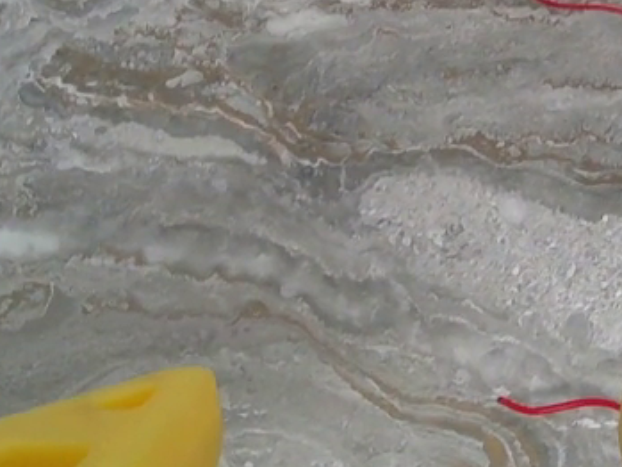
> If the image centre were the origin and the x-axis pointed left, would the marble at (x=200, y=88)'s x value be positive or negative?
Positive.
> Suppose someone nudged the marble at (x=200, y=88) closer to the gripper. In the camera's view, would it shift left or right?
Right.
